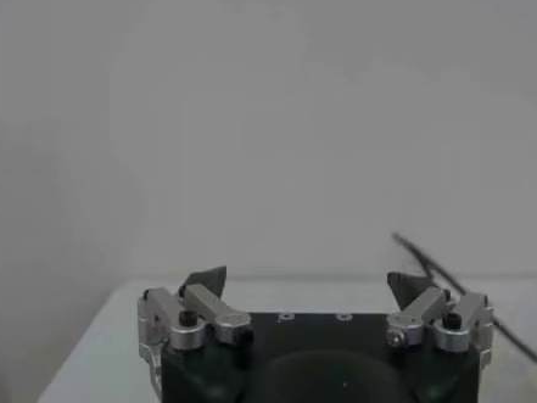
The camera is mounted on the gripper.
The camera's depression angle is 20°.
